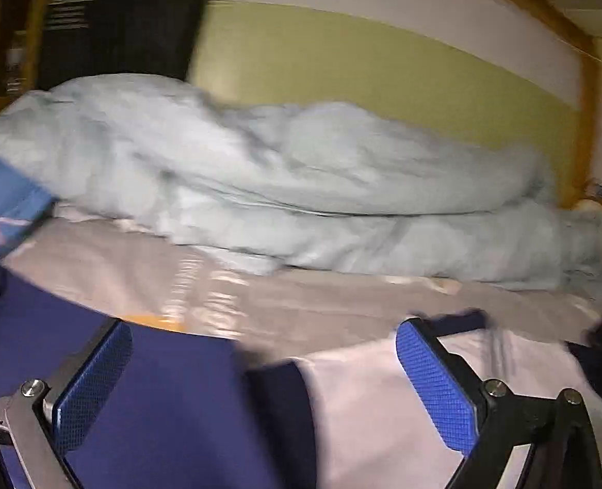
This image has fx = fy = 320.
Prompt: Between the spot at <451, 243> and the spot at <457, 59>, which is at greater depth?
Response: It's the spot at <457, 59>.

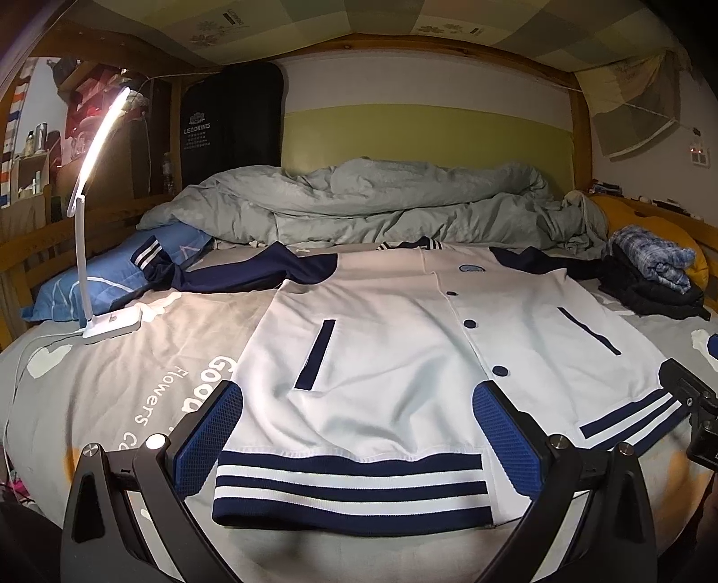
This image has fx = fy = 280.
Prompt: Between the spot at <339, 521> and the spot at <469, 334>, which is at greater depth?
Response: It's the spot at <469, 334>.

